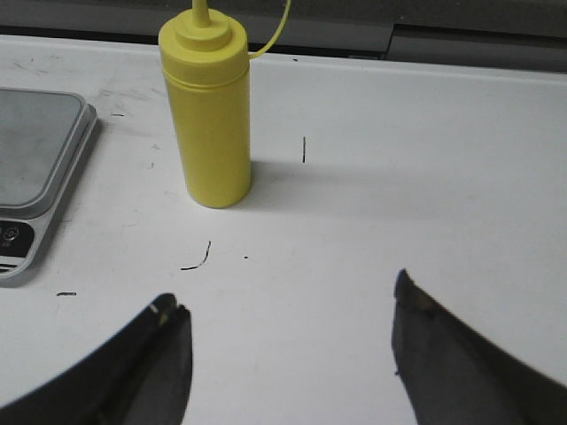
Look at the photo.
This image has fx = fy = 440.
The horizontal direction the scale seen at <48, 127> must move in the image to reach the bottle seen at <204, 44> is right.
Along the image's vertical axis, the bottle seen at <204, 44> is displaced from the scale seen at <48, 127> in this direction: up.
